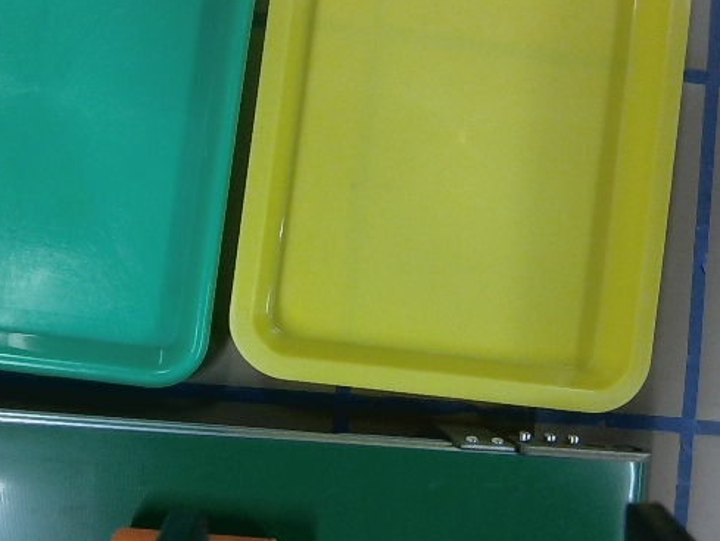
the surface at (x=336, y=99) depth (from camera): 0.44 m
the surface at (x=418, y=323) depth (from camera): 0.44 m
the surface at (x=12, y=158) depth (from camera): 0.42 m
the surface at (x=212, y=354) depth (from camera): 0.43 m
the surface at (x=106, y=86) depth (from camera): 0.42 m
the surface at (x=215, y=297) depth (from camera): 0.43 m
